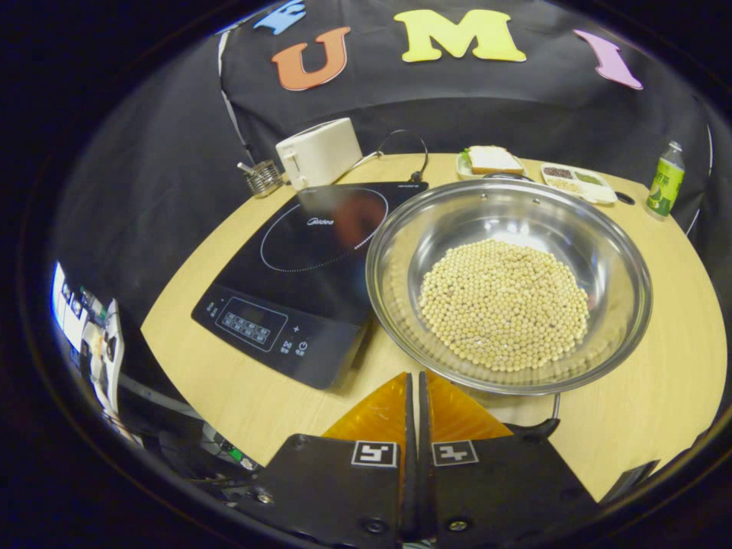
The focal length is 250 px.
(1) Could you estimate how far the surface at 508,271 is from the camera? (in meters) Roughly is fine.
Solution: 0.23 m
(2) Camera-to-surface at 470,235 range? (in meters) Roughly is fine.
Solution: 0.27 m
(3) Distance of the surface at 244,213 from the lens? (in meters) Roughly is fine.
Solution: 0.57 m
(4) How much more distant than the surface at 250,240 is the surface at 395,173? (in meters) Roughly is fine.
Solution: 0.16 m
